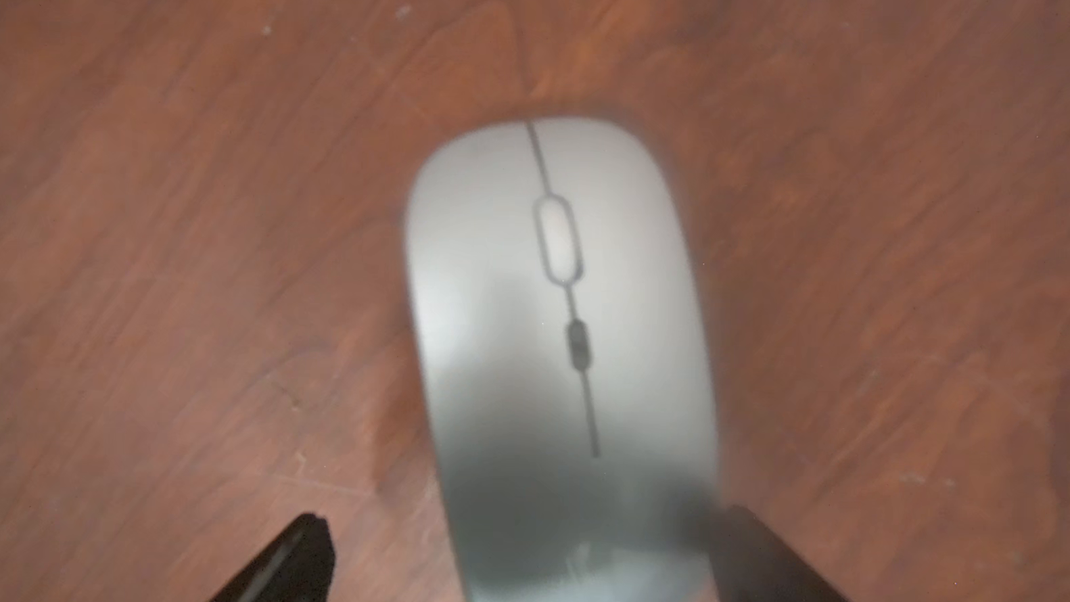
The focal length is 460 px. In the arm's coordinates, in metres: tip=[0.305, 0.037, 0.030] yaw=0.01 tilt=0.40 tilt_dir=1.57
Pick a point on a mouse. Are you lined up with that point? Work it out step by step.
Mouse: at (561, 343)
Where the gripper would land: (527, 522)
Error right in the picture ~ 0.006 m
Error up in the picture ~ 0.038 m
Picture right, in the arm's axes = (cos(yaw), sin(yaw)) = (cos(0.01), sin(0.01)) = (1.000, 0.010)
Picture up, in the arm's axes = (-sin(yaw), cos(yaw)) = (-0.010, 1.000)
Move = error right * picture right + error up * picture up = 0.006 * (1.000, 0.010) + 0.038 * (-0.010, 1.000) = (0.006, 0.038) m
Goal = tip + move = (0.305, 0.037) + (0.006, 0.038) = (0.311, 0.075) m
Distance to move = sqrt(0.006**2 + 0.038**2) = 0.038 m
Lined up (within 0.02 m)? 0.038 >= 0.02, so no
